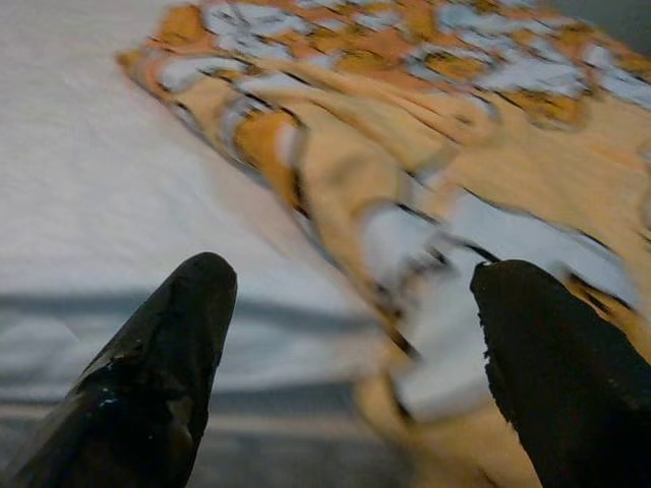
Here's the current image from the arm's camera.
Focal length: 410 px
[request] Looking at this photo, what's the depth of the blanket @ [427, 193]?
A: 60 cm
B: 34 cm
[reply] B
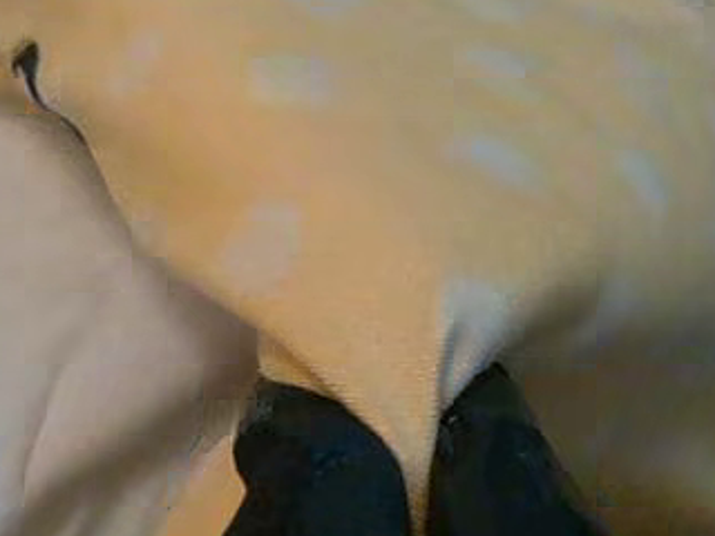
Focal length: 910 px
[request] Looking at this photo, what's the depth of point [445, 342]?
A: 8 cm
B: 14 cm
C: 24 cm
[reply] A
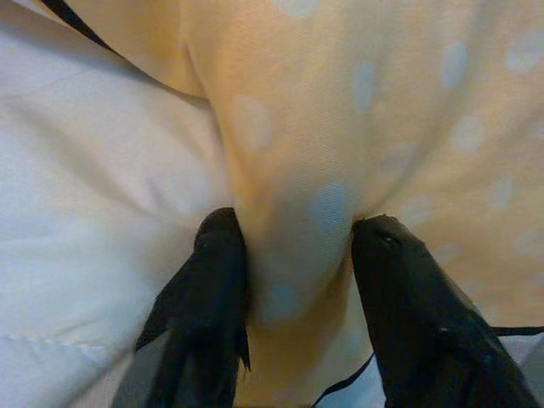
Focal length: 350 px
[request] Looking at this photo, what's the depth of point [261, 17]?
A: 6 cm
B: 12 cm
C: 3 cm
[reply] A
